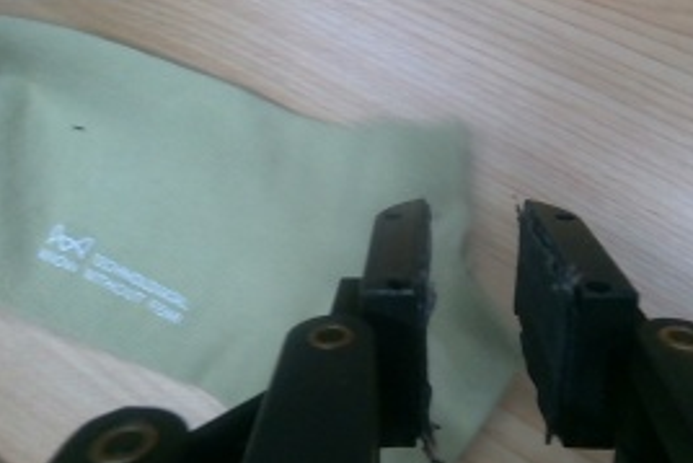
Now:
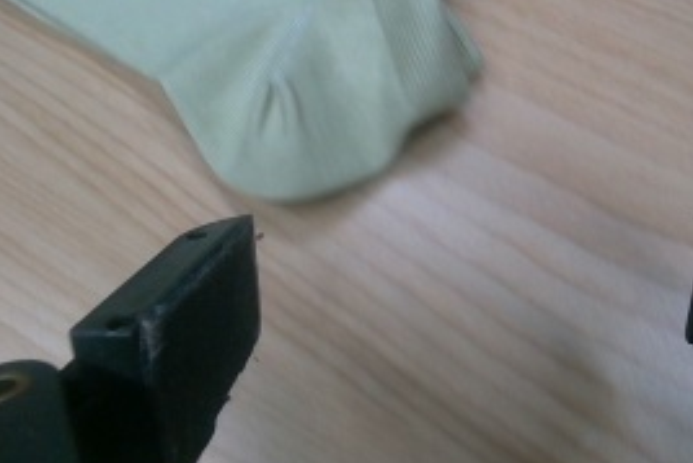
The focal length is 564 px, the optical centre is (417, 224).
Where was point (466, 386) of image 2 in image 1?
out of view
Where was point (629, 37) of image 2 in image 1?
out of view
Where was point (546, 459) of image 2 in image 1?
out of view
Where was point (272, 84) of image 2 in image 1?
hidden
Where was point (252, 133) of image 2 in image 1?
hidden
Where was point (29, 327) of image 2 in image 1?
out of view
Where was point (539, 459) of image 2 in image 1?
out of view
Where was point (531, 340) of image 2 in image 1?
out of view
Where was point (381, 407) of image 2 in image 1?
out of view
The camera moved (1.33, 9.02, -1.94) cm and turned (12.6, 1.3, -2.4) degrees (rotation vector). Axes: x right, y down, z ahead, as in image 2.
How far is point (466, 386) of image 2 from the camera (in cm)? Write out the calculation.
Match in image 1: out of view, so can't triangulate
Depth by eye ~ 12.3 cm
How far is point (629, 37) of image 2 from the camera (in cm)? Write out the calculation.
Match in image 1: out of view, so can't triangulate
Depth by eye ~ 16.0 cm
